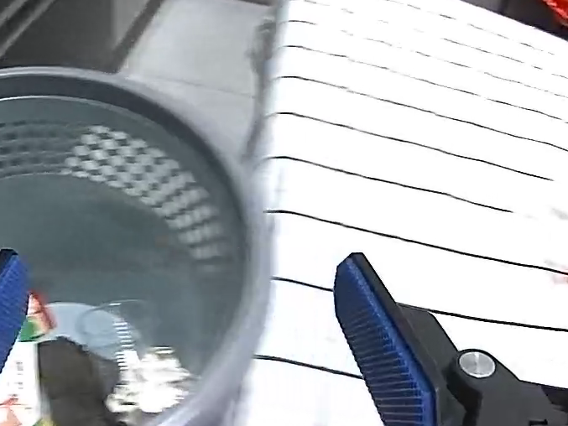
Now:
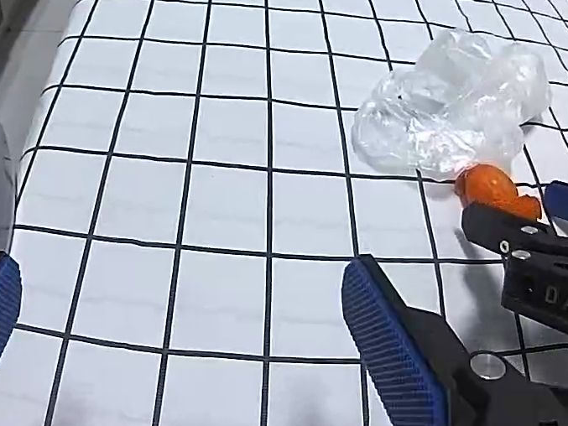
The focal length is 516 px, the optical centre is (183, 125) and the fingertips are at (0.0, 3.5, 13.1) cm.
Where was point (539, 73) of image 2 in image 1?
out of view
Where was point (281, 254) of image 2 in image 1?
[461, 315]
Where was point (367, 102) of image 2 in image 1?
[516, 207]
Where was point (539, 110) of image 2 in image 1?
out of view
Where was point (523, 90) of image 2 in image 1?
out of view
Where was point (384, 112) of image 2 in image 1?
[529, 216]
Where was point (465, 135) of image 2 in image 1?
out of view
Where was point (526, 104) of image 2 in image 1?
out of view
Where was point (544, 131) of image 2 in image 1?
out of view
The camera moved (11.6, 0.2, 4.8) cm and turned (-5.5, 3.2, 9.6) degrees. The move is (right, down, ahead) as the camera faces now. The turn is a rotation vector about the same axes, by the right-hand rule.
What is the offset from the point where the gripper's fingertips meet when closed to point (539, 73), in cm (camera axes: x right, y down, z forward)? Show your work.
In image 1: out of view, so can't triangulate
Estimated depth ≈ 24.9 cm
Right of the camera ≈ 20.9 cm
Down from the camera ≈ -3.1 cm
From the fingertips = (right, down, depth) - fingertips = (20.9, -3.1, 24.9) - (0.0, 3.5, 13.1) = (20.9, -6.6, 11.8) cm
Between the fingers? no
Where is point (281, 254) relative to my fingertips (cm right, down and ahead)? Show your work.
In image 1: (461, 315)
Lens distortion: too large to triangulate
Estimated depth ≈ 21.4 cm
Right of the camera ≈ 4.2 cm
Down from the camera ≈ 5.5 cm
From the fingertips = (right, down, depth) - fingertips = (4.2, 5.5, 21.4) - (0.0, 3.5, 13.1) = (4.2, 2.0, 8.3) cm
Between the fingers? no
